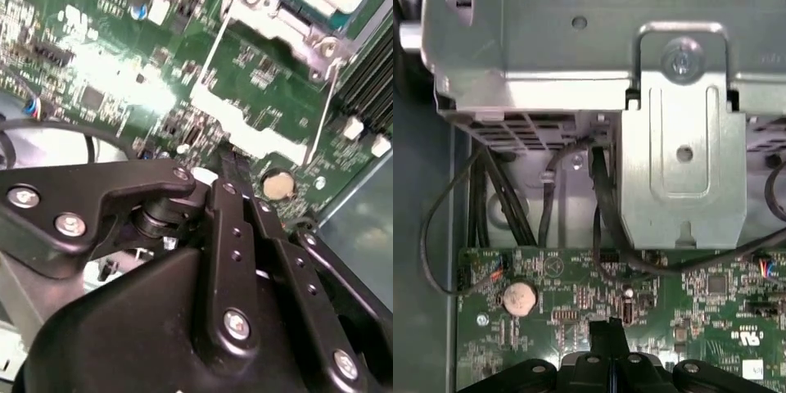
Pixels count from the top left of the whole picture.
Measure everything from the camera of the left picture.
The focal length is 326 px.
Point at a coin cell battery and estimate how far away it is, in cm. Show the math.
Position in the image: (277, 187)
Endpoints: (261, 184), (294, 184)
Apparent span = 294 - 261 = 33 px
Physical span ≈ 2.1 cm
Distance from the camera = focal length * physical span / apparent span = 326 * 2.1 / 33 = 20.7 cm
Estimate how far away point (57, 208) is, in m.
0.073
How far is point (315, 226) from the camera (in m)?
0.215
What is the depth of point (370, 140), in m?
0.175
